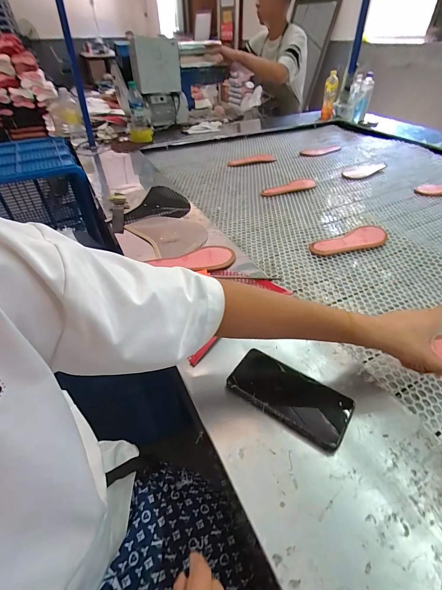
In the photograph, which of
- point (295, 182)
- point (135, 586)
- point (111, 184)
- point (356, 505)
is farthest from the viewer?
point (111, 184)

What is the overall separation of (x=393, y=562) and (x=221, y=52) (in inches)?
75.30

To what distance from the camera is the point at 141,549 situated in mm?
369

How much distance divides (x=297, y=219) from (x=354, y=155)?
67.0 centimetres

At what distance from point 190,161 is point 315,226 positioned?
0.74 metres

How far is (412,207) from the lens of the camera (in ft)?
2.92

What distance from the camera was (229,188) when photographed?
1027mm

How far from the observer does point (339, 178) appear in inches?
42.74

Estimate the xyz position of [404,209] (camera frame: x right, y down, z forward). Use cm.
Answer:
(55.3, -25.5, 88.4)

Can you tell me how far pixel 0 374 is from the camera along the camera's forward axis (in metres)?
0.18

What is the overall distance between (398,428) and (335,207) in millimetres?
709

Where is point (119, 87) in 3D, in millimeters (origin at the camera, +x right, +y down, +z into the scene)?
(-588, -1205, 1735)

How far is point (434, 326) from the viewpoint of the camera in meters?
0.38

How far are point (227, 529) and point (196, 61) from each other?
1.89 metres

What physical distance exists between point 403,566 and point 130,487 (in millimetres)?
331

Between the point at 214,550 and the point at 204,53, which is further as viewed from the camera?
the point at 204,53

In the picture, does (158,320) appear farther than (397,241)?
No

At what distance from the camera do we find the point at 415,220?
0.83 metres

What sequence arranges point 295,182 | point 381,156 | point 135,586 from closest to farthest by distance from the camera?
1. point 135,586
2. point 295,182
3. point 381,156

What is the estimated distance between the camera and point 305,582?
0.27m

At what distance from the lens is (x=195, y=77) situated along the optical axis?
1.61 meters

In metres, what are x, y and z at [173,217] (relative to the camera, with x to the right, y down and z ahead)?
(-0.129, -0.211, 0.809)

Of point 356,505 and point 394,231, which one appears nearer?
point 356,505
